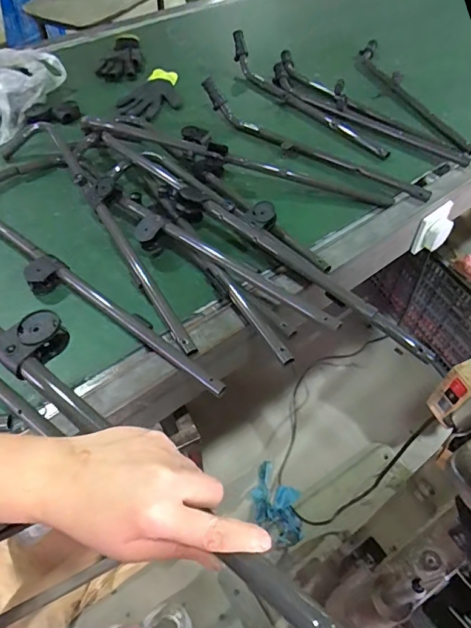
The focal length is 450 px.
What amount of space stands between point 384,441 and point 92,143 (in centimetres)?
114.7

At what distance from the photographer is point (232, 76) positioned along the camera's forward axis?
114.6 centimetres

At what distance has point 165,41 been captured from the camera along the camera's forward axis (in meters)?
1.21

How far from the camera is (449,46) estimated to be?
55.55 inches

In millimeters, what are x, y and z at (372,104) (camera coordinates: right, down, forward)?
(335, -514, 1103)

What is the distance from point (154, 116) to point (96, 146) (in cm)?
22.5

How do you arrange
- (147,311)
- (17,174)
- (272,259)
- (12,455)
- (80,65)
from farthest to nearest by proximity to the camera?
(80,65) > (17,174) > (272,259) > (147,311) > (12,455)

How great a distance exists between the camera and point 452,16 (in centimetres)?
155.0

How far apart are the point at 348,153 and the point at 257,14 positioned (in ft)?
2.09

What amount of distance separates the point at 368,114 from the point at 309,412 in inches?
36.25

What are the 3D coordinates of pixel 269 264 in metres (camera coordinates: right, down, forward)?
(0.057, -0.082, 0.744)

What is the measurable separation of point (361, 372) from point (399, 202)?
813 millimetres

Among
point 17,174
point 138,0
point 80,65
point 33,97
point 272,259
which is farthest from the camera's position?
point 138,0

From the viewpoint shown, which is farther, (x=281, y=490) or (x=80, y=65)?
(x=281, y=490)

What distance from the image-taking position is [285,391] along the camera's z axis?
1558 millimetres

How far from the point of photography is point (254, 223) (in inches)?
29.52

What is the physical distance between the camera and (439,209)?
0.87 metres

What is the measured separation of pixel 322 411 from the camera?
4.941ft

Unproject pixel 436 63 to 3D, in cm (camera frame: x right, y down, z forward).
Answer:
(59.6, -74.1, 133.0)

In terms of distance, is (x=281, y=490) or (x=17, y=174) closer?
(x=17, y=174)

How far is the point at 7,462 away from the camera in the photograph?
0.29m

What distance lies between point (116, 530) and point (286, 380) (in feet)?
4.39

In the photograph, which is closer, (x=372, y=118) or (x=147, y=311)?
(x=147, y=311)
